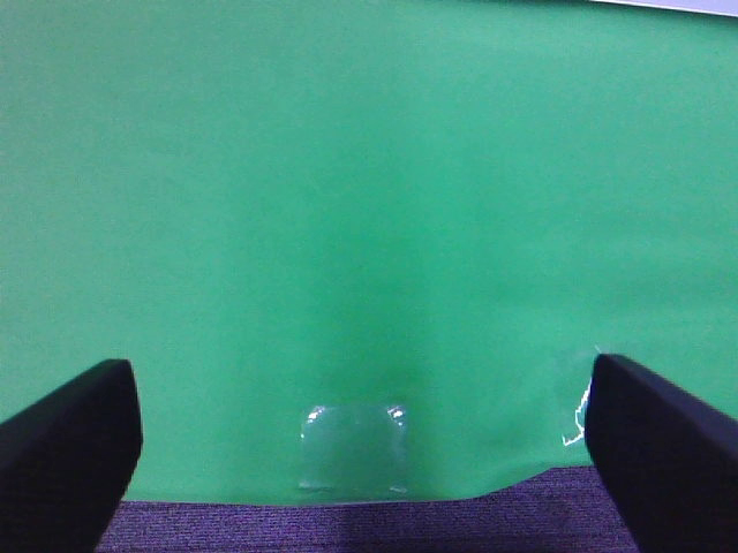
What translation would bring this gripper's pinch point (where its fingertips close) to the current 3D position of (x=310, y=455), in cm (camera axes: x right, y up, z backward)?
(-2.2, -5.0, -10.7)

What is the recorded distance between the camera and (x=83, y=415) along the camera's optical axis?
3.83 inches

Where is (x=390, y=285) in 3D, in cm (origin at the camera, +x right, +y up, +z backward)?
(1.0, -1.5, -24.8)

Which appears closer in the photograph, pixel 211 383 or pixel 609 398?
pixel 609 398

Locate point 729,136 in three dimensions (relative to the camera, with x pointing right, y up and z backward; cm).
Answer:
(17.3, 5.5, -27.5)

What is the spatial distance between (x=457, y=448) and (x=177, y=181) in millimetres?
165

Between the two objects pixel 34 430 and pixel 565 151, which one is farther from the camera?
pixel 565 151

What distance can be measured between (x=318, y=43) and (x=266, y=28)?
0.026 m

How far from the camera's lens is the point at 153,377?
23.1 centimetres

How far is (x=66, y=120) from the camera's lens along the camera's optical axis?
10.14 inches

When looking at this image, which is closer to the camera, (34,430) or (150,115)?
(34,430)

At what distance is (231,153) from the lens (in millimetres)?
259

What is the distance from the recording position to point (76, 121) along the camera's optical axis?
0.258 meters

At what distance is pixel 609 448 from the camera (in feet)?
0.370

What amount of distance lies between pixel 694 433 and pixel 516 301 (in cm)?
16.2

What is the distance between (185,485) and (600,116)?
244 millimetres

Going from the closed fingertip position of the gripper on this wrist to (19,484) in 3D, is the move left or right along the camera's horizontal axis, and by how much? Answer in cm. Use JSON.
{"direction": "left", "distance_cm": 4.9}

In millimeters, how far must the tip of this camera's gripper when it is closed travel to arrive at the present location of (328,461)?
120

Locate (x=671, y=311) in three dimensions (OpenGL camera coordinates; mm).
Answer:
(134, -26, -252)

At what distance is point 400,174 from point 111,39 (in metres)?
0.151

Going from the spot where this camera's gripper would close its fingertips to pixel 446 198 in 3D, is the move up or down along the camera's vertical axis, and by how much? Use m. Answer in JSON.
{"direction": "up", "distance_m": 0.056}

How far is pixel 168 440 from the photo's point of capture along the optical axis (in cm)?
22.6

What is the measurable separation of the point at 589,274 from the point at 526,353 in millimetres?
47

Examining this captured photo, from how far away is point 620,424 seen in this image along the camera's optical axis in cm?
10.8

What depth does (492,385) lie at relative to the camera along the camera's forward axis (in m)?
0.239
